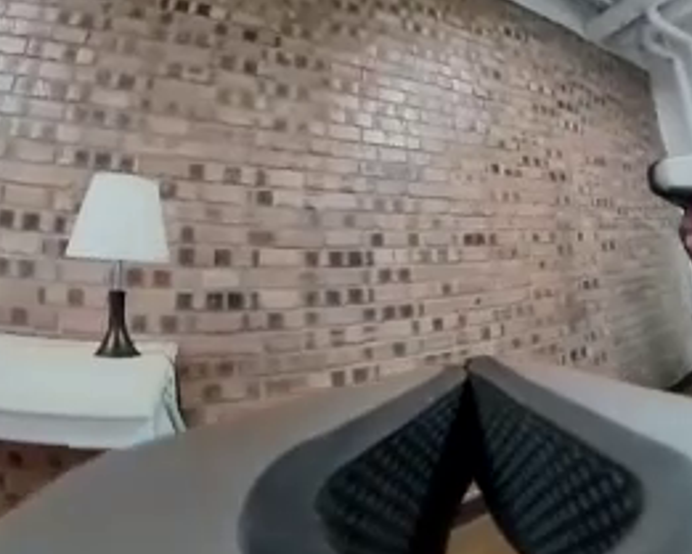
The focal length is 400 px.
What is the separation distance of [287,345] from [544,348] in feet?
3.370

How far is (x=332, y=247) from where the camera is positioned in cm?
124.6

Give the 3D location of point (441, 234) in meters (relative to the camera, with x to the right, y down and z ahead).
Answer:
(0.335, -0.145, 1.389)

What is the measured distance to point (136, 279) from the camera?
41.47 inches

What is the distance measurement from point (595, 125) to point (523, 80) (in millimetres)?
573

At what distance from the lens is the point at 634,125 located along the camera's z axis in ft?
6.419

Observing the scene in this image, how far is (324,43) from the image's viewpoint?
4.091 ft

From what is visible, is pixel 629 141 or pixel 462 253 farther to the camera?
pixel 629 141

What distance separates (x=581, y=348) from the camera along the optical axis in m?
1.618

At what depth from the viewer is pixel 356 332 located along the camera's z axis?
126.5 centimetres

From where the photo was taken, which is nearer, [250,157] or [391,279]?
[250,157]

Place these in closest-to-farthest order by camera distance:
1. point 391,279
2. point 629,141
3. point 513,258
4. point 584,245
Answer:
point 391,279 → point 513,258 → point 584,245 → point 629,141

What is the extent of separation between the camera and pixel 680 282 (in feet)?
6.606

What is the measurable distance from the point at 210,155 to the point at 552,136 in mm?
1505

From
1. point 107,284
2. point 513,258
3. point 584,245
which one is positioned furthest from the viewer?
point 584,245

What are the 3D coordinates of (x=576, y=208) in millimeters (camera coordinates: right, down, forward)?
(1085, -292, 1665)

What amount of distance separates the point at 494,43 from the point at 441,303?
124.0cm

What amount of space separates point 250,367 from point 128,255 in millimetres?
505

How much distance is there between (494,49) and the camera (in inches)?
60.75

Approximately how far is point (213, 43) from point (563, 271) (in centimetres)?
163.7

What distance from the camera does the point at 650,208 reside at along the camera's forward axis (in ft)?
6.372

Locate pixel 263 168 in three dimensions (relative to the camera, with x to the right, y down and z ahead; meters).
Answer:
(-0.252, -0.314, 1.177)

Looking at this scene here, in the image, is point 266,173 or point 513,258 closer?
point 266,173
